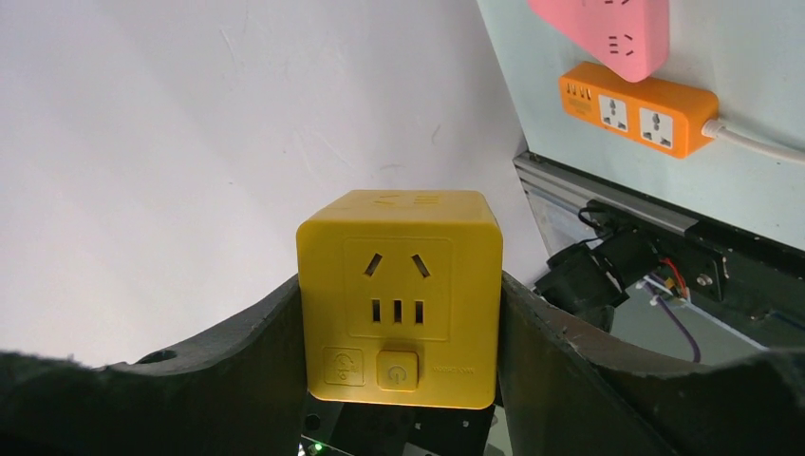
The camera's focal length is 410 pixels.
Flicking between left and right images of a stereo camera here, which would appear to jump more: the pink triangular socket at (608, 32) or the cube at (399, 299)?
=> the cube
From the viewpoint of someone standing in front of the camera but facing away from the lens, on which side, left or right, does the cube at (399, 299) sit relative to the pink triangular socket at (608, 32)?
=> left
Would telling the robot to swing its gripper rightward in the camera frame send it away from it or toward it, with respect to the pink triangular socket at (608, 32)?
=> toward it
Trimming the image upward from its lower edge, which of the pink triangular socket at (608, 32) or the cube at (399, 299) is the last to be trimmed off?
=> the pink triangular socket
